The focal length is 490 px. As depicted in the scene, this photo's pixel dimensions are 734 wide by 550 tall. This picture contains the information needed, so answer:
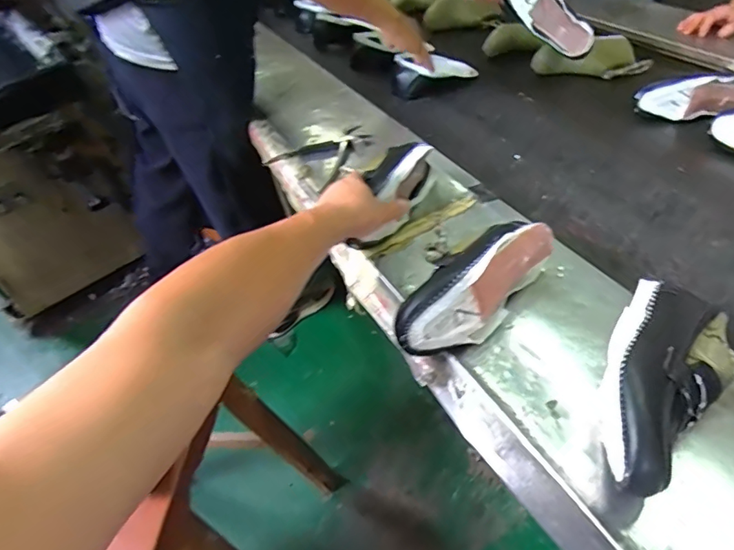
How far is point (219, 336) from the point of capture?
375mm

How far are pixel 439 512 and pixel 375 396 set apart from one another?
0.34 metres

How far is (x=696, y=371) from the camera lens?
398mm

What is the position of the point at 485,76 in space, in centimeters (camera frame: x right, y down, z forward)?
(28.4, -47.4, 112.7)

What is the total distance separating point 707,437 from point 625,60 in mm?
890

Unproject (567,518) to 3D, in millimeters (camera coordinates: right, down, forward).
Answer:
(171, 206, 413)

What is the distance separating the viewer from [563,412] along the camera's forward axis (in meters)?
0.47

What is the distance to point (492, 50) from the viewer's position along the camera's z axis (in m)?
1.14

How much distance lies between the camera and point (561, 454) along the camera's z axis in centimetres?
44.0

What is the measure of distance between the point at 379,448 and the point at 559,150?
0.80 meters

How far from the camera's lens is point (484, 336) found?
546mm

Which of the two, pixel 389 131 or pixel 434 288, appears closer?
pixel 434 288

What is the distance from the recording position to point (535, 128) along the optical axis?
3.073ft

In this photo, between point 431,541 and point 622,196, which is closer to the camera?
point 622,196

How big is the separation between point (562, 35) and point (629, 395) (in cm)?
79.9

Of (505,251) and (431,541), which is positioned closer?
(505,251)

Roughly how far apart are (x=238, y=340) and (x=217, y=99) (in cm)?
69.8

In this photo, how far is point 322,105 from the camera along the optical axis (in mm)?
1037

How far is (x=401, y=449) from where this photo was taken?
1.21 metres

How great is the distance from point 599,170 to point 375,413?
804 millimetres

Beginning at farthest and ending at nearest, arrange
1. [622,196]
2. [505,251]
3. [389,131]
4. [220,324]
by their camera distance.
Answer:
1. [389,131]
2. [622,196]
3. [505,251]
4. [220,324]

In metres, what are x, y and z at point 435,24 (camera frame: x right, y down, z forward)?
(0.193, -0.702, 1.330)

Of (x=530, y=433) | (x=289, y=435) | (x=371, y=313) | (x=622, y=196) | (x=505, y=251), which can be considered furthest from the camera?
(x=289, y=435)
